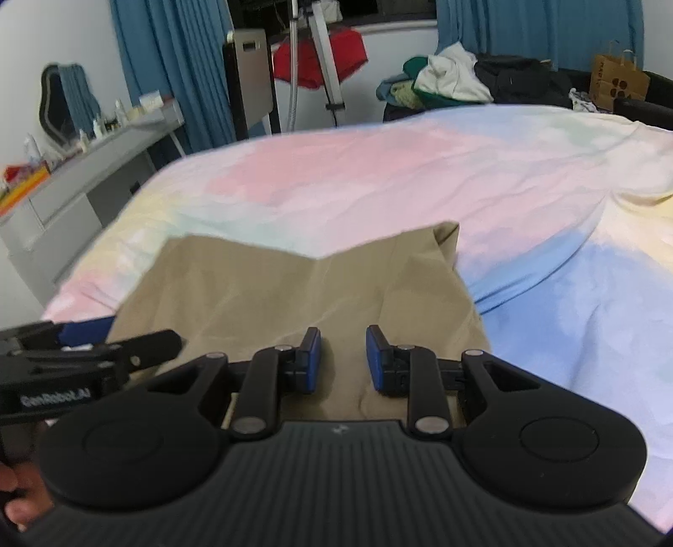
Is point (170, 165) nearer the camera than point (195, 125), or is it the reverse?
Point (170, 165)
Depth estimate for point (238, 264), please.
224 mm
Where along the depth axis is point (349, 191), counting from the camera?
378 mm
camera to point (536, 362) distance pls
180 mm
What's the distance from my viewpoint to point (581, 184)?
314 mm
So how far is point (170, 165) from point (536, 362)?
679 mm
